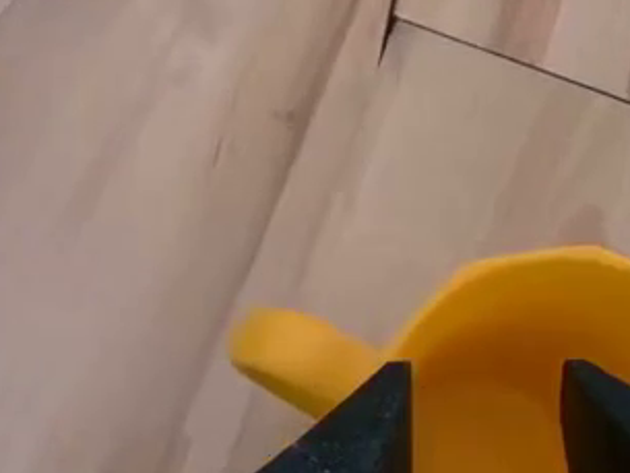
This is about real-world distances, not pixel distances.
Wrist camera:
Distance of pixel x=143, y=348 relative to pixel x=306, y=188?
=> roughly 8.9 cm
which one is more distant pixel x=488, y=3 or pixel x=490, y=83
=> I'd go with pixel x=488, y=3.
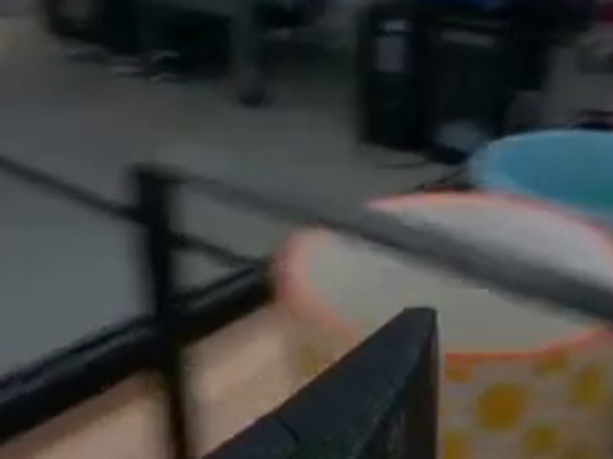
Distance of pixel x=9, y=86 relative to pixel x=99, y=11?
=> roughly 88.3 cm
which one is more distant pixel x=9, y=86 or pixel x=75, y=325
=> I'd go with pixel x=9, y=86.
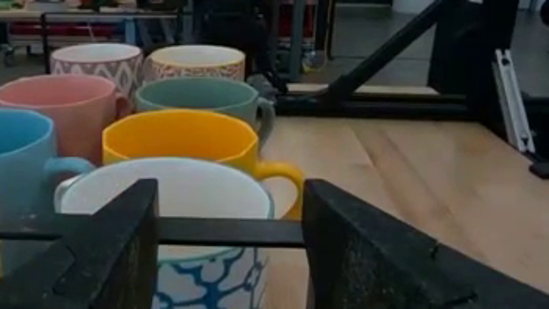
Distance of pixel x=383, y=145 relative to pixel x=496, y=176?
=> roughly 13.2 cm
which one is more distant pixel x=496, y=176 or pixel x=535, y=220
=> I'd go with pixel x=496, y=176.
